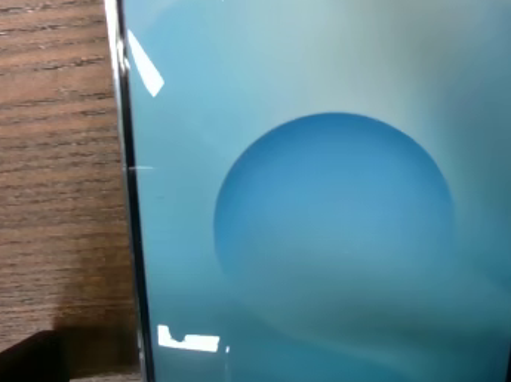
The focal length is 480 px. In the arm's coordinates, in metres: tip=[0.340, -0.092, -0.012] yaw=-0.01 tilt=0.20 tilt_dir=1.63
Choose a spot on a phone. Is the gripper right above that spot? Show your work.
Phone: pixel (342, 64)
Going straight down, the gripper lands at: (291, 355)
Error right in the picture ≈ 0.008 m
Error up in the picture ≈ 0.057 m
Picture right, in the arm's axes = (cos(yaw), sin(yaw)) = (cos(-0.01), sin(-0.01)) = (1.000, -0.010)
Picture up, in the arm's axes = (-sin(yaw), cos(yaw)) = (0.010, 1.000)
Move = error right × picture right + error up × picture up = 0.008 × (1.000, -0.010) + 0.057 × (0.010, 1.000) = (0.009, 0.057) m
Goal = tip + move = (0.340, -0.092) + (0.009, 0.057) = (0.349, -0.035) m
Length of the move = √(0.009² + 0.057²) = 0.058 m
Lined up (within 0.02 m)? 0.058 ≥ 0.02, so no
